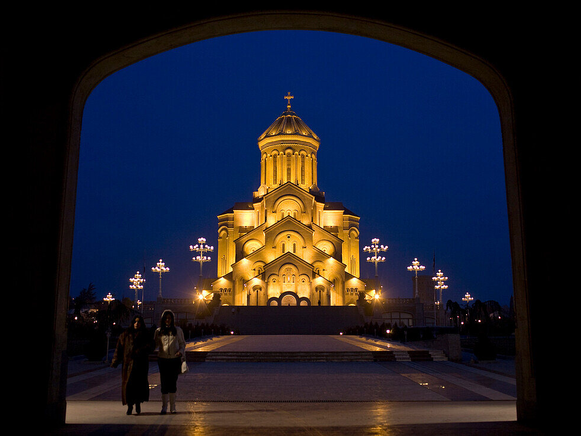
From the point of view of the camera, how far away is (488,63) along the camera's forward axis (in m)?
6.03

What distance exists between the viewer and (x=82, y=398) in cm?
865

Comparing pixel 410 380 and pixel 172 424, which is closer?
pixel 172 424

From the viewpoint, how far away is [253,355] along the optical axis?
1646 centimetres

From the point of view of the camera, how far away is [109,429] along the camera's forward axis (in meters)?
5.69

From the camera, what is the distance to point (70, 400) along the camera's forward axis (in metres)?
8.51

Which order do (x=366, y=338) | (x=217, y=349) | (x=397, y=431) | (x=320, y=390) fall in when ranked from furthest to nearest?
(x=366, y=338), (x=217, y=349), (x=320, y=390), (x=397, y=431)

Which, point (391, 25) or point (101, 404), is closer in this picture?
point (391, 25)

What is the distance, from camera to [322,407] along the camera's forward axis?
24.3 ft

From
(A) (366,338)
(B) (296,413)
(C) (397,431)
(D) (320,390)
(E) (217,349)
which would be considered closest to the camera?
(C) (397,431)

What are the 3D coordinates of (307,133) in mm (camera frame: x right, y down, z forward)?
(1682, -8522, 54870)

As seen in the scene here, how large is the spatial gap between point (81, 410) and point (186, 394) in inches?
83.2

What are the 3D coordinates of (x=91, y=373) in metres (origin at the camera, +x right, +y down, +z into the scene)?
(-4.84, 3.80, 13.27)

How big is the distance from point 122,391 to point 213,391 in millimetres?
2718

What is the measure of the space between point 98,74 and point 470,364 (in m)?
12.9

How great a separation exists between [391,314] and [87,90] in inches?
1606

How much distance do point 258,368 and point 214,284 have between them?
3306cm

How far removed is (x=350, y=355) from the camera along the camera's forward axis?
1635cm

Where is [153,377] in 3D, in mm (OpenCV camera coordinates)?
(-2953, 3442, 11746)

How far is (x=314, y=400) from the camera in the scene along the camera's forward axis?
27.1 ft

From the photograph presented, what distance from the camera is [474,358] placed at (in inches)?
656

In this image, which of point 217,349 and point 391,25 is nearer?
point 391,25

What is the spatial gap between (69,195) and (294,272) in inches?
1469
